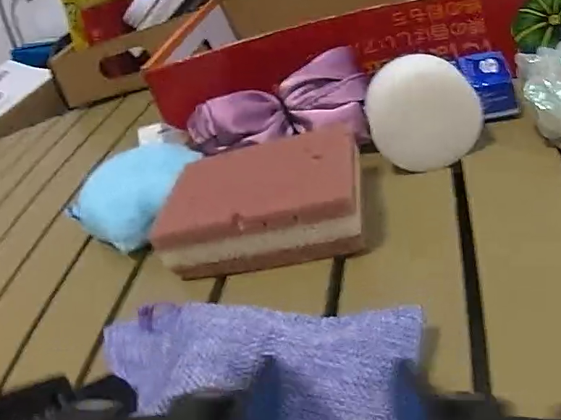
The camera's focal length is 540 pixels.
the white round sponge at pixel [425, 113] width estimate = 6.0 cm
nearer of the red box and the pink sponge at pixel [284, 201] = the pink sponge
